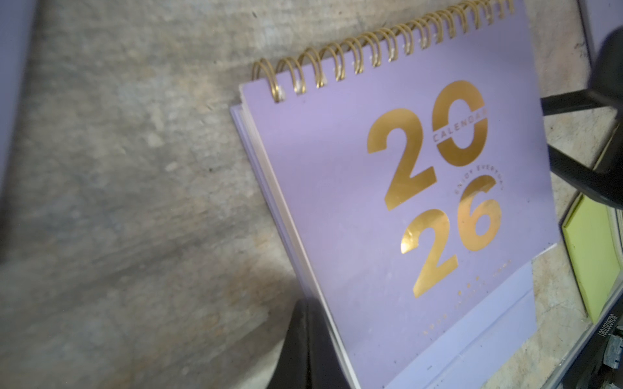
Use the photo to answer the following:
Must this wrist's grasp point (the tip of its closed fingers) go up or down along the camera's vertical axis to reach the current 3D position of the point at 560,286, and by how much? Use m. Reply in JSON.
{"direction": "down", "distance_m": 0.037}

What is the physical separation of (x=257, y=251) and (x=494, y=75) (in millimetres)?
133

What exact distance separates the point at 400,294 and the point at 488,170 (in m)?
0.072

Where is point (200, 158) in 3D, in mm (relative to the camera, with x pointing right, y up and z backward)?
(-37, 10, -76)

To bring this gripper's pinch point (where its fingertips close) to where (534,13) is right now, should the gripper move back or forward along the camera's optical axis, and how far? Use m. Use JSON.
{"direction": "forward", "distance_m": 0.054}

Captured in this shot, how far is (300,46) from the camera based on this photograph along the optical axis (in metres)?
0.086

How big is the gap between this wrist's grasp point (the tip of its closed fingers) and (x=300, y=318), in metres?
0.016

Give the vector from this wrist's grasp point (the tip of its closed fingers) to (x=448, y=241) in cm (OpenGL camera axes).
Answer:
(6.5, 2.8, -0.7)

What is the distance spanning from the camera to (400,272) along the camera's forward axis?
94 millimetres

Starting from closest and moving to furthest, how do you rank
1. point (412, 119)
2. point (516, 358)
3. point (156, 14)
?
point (156, 14) < point (412, 119) < point (516, 358)

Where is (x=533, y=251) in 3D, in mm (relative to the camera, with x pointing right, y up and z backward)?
(132, -34, -128)

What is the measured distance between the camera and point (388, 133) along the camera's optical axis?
8.6cm

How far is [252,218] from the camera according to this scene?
0.085 m

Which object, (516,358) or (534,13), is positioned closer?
(534,13)

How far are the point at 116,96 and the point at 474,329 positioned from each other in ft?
0.664

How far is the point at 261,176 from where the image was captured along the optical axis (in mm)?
82

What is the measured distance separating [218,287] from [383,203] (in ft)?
0.232

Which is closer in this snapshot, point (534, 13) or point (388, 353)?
point (388, 353)

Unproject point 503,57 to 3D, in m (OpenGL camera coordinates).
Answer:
(0.094, 0.060, -0.105)

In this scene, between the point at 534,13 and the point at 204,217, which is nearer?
the point at 204,217

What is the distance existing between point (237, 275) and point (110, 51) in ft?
0.257

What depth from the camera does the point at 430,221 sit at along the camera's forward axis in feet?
0.318

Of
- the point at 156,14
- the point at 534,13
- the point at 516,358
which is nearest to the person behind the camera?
the point at 156,14

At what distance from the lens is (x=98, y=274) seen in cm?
6.8

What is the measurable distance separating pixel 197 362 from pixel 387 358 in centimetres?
7.8

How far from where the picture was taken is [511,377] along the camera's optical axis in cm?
18.8

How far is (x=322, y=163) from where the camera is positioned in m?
0.077
